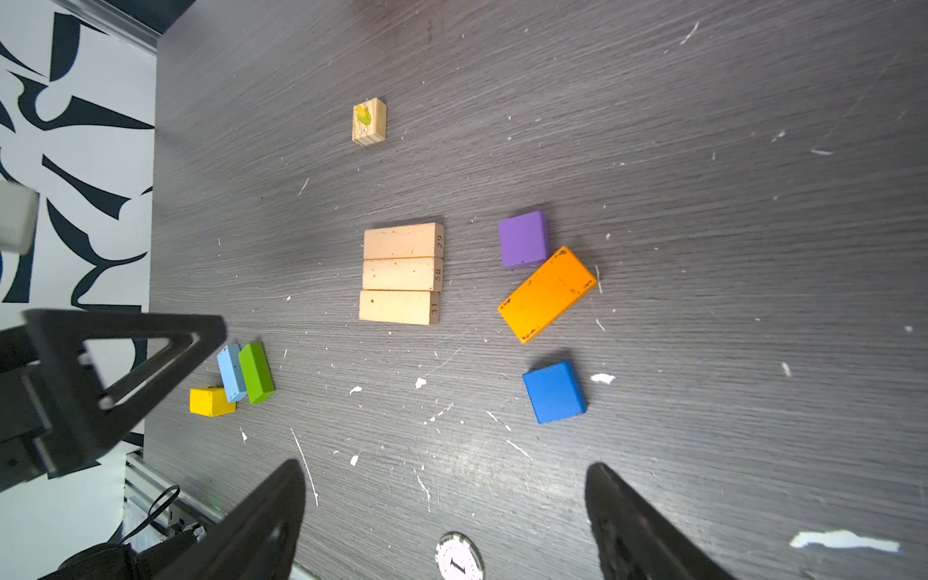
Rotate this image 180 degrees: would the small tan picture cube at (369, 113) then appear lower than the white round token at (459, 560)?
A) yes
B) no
A
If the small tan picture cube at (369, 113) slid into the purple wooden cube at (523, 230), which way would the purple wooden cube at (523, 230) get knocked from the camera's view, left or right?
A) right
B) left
A
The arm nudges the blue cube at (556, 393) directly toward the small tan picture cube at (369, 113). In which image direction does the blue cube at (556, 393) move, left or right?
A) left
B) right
A
